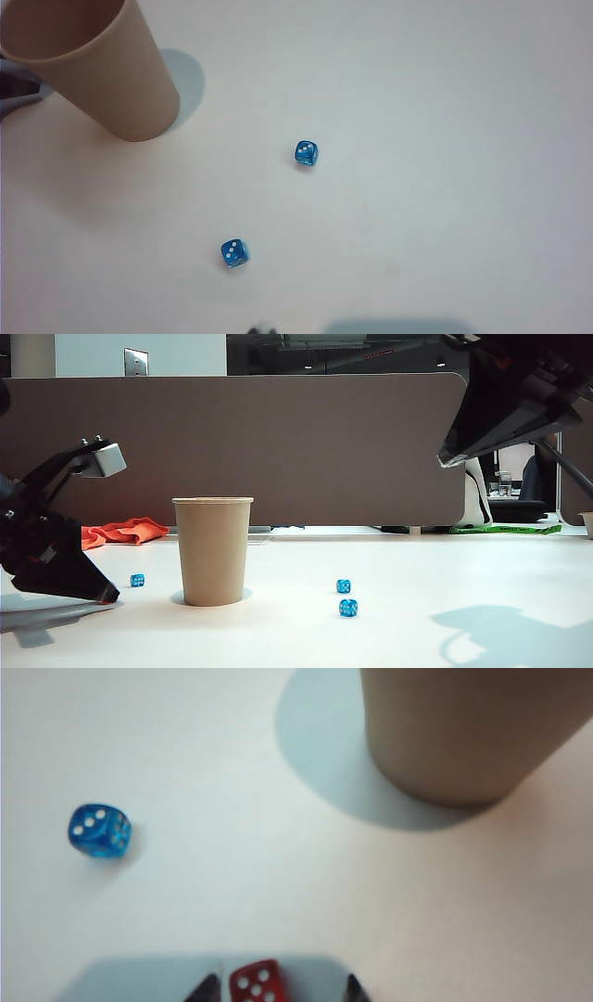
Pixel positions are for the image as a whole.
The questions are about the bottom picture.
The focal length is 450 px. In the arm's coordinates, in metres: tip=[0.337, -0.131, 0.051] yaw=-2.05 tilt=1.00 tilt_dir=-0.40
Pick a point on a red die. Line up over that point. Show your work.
Red die: pixel (259, 992)
Going straight down, the gripper lands at: (286, 996)
Gap right in the image ≈ -0.006 m
Gap up in the image ≈ 0.000 m
Image right, in the arm's axes = (cos(yaw), sin(yaw)) = (cos(-2.05), sin(-2.05)) = (-0.461, -0.887)
Image up, in the arm's axes = (-sin(yaw), cos(yaw)) = (0.887, -0.461)
Move = gap right * image right + gap up * image up = -0.006 * (-0.461, -0.887) + 0.000 * (0.887, -0.461) = (0.003, 0.005) m
New position = tip + move = (0.337, -0.131) + (0.003, 0.005) = (0.340, -0.126) m
Length of the move = sqrt(0.003^2 + 0.005^2) = 0.006 m
Lined up before the move (within 0.02 m)? 0.006 < 0.02, so yes
